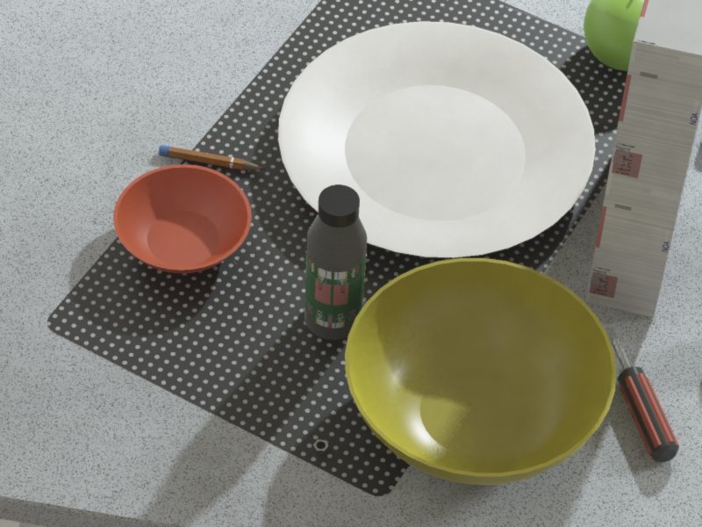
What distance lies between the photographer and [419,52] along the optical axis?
6.451 ft

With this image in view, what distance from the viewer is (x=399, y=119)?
193.1cm

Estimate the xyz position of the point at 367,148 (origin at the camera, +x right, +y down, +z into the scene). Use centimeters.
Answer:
(1.3, -9.3, 191.0)

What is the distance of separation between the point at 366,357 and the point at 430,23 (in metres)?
0.364

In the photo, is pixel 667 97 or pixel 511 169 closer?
pixel 667 97

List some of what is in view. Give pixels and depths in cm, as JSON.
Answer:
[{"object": "plate", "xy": [439, 137], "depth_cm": 192.1}]

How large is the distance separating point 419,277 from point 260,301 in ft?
0.437

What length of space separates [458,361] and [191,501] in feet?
0.764

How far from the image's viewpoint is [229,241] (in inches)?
72.19

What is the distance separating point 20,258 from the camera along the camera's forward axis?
1830 millimetres

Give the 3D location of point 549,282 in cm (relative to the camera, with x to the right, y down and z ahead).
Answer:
(14.8, 1.4, 175.5)

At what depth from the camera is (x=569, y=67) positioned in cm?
198.2

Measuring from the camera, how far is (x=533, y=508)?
170.2 centimetres

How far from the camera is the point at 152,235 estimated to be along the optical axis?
6.050 ft

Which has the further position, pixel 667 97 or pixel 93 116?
pixel 93 116

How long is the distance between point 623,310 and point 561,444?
0.514ft

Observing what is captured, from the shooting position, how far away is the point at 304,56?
1978 mm

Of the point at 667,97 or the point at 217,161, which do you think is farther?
the point at 217,161
